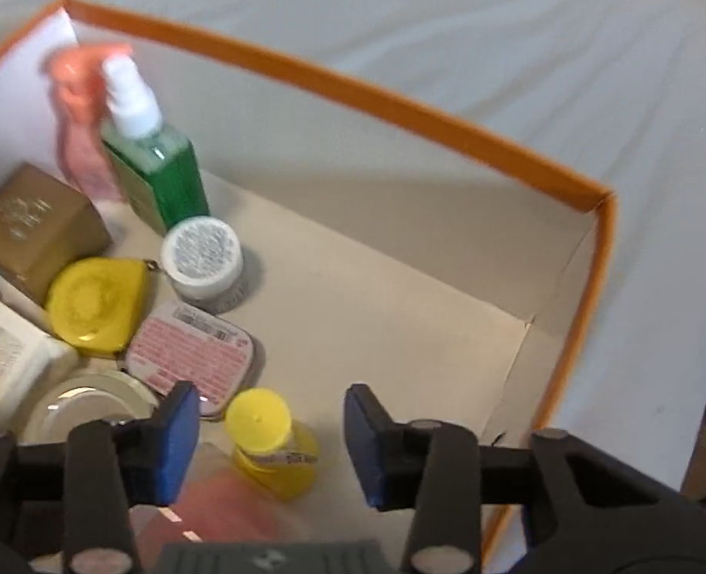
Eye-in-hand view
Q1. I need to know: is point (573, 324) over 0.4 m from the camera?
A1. No.

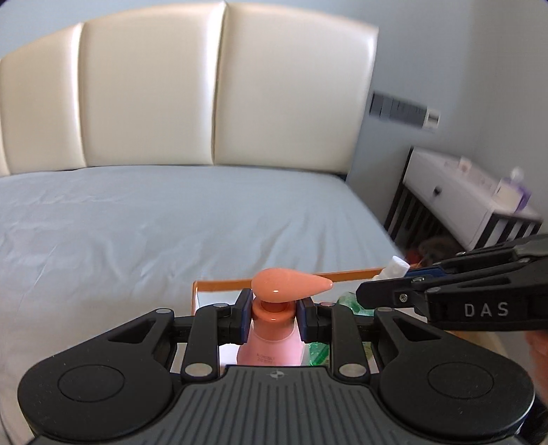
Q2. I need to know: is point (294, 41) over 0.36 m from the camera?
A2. Yes.

